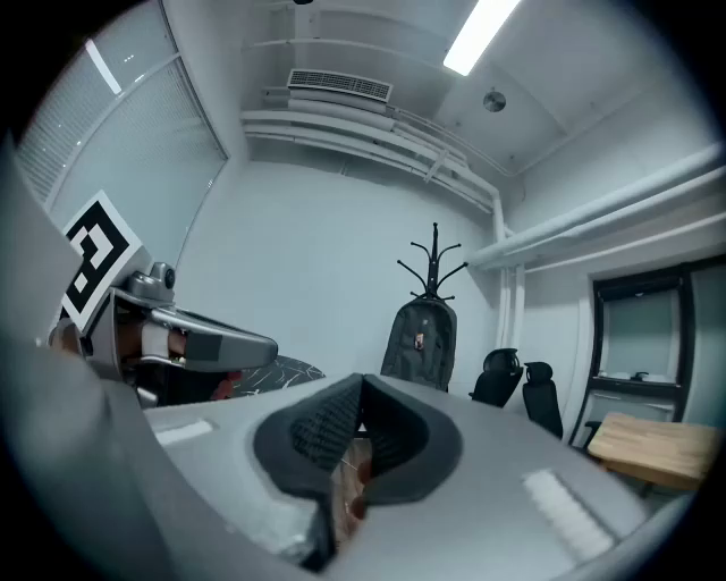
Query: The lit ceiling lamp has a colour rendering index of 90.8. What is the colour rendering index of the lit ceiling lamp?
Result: The lit ceiling lamp's colour rendering index is 90.8.
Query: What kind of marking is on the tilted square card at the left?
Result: It has a blocky black-and-white marker pattern, like a fiducial tag.
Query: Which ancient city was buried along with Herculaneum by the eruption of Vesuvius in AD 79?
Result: Pompeii
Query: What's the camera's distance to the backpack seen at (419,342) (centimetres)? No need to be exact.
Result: 75
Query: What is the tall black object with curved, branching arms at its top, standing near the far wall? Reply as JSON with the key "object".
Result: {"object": "coat rack"}
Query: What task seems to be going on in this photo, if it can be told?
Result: Unclear, perhaps gripper manipulation
